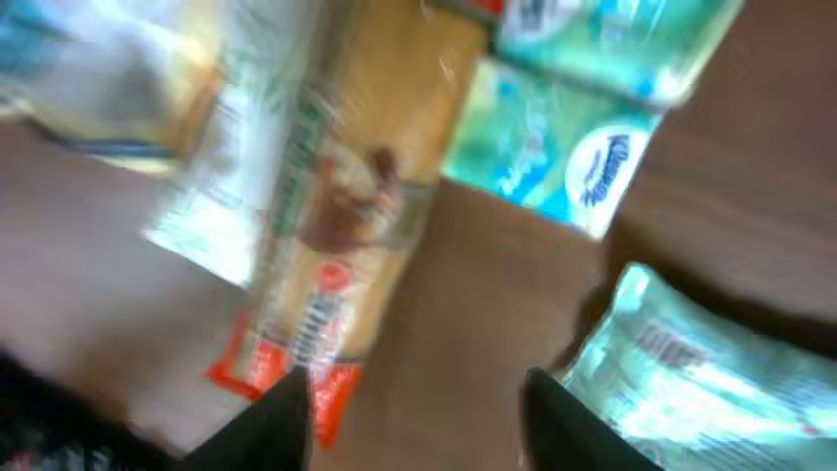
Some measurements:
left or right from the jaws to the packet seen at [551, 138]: right
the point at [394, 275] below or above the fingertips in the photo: above
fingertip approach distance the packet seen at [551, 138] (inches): 3.9
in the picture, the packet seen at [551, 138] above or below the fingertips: above
